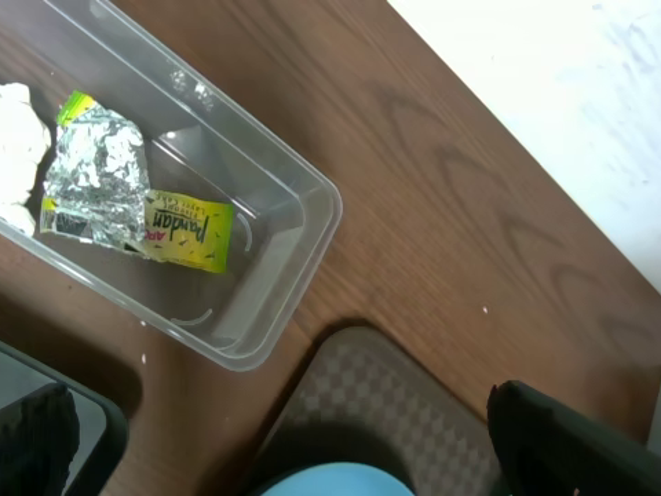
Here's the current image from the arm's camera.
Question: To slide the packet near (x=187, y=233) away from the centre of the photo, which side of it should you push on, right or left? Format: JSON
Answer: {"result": "right"}

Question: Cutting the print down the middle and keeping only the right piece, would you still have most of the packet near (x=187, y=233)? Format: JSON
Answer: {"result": "no"}

